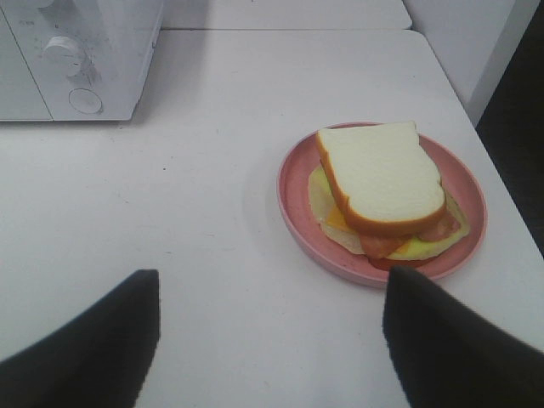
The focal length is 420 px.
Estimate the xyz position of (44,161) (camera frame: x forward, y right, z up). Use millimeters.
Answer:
(483, -256, 32)

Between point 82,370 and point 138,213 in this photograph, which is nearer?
point 82,370

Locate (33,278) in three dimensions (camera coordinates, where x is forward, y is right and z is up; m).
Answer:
(0.388, -0.215, -0.081)

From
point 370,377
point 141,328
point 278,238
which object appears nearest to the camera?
point 141,328

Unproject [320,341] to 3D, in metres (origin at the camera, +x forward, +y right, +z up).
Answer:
(0.358, 0.041, -0.127)

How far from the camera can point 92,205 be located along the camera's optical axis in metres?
0.444

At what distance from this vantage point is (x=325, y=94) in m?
0.581

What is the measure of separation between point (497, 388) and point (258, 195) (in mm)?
396

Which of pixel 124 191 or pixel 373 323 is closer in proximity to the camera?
pixel 373 323

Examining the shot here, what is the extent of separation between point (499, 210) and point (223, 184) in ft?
0.977

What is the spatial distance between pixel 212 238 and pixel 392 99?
1.057ft

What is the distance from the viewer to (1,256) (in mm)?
402

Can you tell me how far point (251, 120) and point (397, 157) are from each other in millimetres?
198

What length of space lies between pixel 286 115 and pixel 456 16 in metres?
0.280

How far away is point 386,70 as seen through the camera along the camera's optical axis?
0.623 m

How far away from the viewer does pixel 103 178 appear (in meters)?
0.468

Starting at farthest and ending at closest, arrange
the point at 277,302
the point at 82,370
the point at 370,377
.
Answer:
the point at 277,302
the point at 370,377
the point at 82,370

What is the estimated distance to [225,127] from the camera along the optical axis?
0.530m

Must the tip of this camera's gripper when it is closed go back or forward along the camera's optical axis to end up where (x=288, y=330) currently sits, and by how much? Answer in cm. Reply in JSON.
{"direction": "forward", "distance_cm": 24.3}

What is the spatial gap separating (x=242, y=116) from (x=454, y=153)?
0.264 metres

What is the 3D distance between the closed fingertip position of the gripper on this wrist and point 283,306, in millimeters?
267

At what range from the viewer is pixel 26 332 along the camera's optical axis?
356 millimetres

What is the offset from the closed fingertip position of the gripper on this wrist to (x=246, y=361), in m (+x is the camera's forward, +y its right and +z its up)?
(0.225, -0.021, -0.108)

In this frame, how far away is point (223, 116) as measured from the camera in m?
0.543

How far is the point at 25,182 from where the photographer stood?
46.2cm

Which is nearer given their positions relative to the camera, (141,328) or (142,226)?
(141,328)

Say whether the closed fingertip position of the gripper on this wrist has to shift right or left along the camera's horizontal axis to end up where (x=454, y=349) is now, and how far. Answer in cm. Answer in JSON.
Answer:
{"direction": "right", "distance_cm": 3.5}
